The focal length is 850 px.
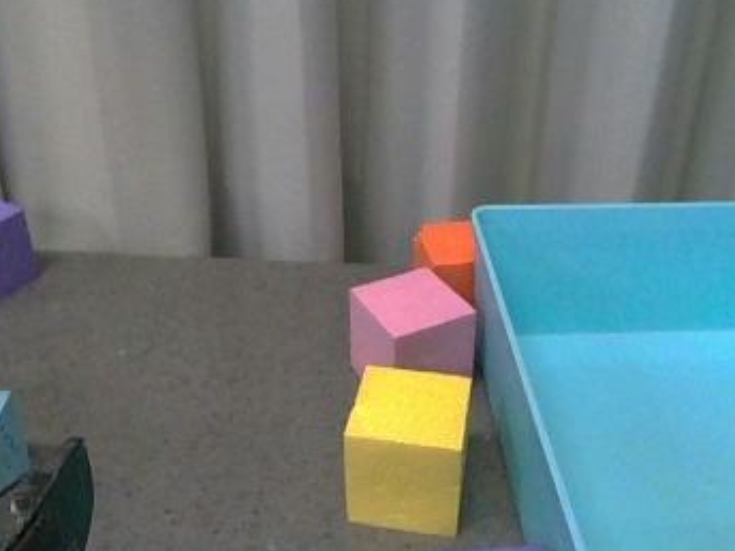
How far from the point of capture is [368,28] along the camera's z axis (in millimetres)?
655

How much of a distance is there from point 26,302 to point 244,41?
0.849 ft

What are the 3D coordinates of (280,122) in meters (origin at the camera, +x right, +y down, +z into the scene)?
(-0.067, -0.118, 0.653)

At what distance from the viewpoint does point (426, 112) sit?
66.6 centimetres

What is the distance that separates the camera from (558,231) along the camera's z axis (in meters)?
0.573

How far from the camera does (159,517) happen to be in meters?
0.460

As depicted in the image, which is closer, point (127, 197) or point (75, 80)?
point (75, 80)

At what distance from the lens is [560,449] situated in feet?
1.660

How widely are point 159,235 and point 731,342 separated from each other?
1.465 ft

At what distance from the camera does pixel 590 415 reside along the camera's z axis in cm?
53.2

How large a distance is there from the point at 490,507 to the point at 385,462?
0.077 m

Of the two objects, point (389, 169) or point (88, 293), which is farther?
point (389, 169)

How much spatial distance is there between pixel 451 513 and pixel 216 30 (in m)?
0.401

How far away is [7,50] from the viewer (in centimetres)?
64.4

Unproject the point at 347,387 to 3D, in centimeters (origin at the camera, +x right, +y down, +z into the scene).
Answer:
(-1.4, 7.3, 55.8)

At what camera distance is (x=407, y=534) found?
1.480ft

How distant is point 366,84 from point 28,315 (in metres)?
0.315

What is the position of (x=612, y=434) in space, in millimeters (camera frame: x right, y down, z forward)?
(148, 96, 517)

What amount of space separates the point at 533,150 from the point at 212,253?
287mm

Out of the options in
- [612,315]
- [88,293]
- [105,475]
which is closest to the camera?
[105,475]

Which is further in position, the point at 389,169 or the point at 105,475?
the point at 389,169

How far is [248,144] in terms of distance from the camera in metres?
0.681

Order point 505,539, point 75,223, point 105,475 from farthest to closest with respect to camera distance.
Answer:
point 75,223 → point 105,475 → point 505,539
